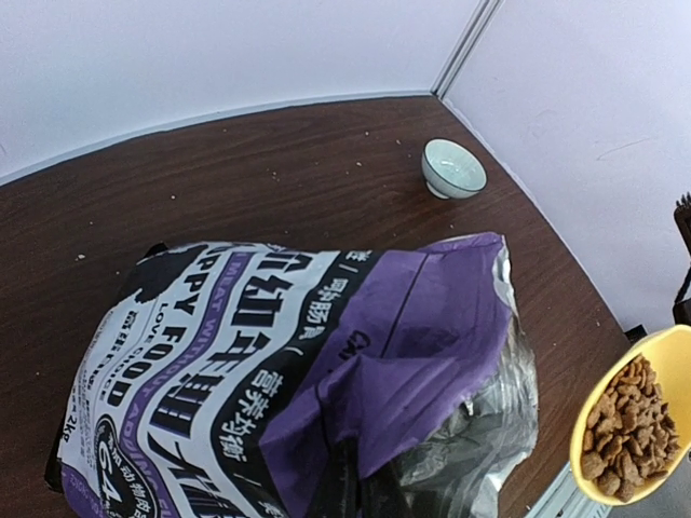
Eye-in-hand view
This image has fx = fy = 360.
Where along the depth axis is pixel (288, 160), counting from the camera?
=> Pixel (288, 160) lies at roughly 0.507 m from the camera.
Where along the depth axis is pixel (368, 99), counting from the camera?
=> Pixel (368, 99) lies at roughly 0.657 m from the camera.
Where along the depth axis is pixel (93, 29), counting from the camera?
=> Pixel (93, 29) lies at roughly 0.296 m from the camera.
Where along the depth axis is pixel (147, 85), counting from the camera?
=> Pixel (147, 85) lies at roughly 0.414 m from the camera.
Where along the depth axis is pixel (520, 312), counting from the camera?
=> Pixel (520, 312) lies at roughly 0.502 m from the camera.
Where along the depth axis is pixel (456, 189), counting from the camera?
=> Pixel (456, 189) lies at roughly 0.516 m from the camera.
